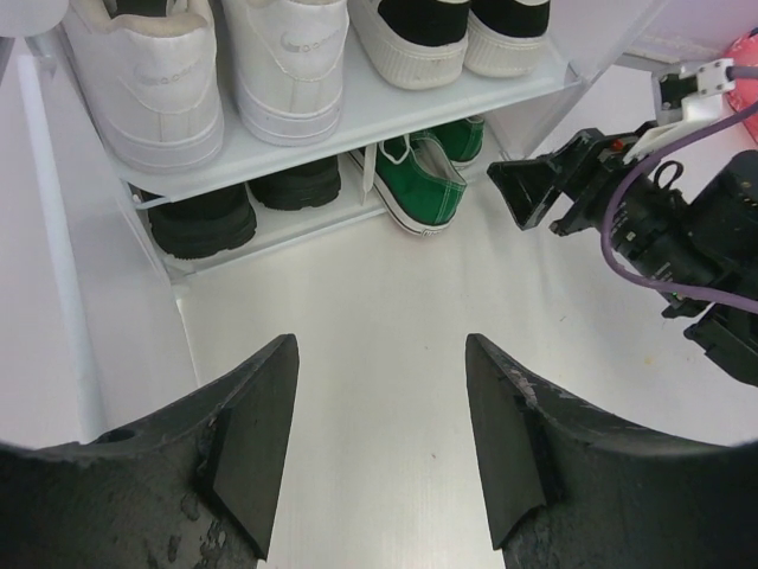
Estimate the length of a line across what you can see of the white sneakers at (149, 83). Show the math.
Real size ≈ 7.2 cm
Edges: (83, 90), (215, 78)
Size in the image = √((215 - 83)² + (90 - 78)²) = 133 px
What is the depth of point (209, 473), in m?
0.075
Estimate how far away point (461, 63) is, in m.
0.377
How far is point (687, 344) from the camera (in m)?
0.547
